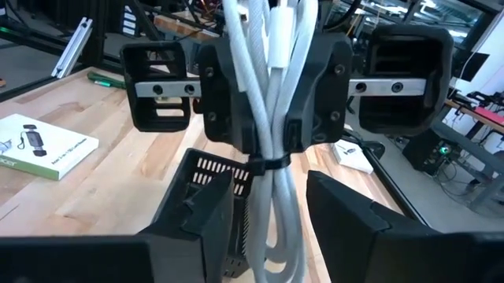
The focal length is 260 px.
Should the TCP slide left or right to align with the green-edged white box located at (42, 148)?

Left

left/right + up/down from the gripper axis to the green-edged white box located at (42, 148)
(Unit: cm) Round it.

Left 27 centimetres, then down 7 centimetres

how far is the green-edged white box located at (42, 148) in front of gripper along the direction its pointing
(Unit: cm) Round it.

19 centimetres

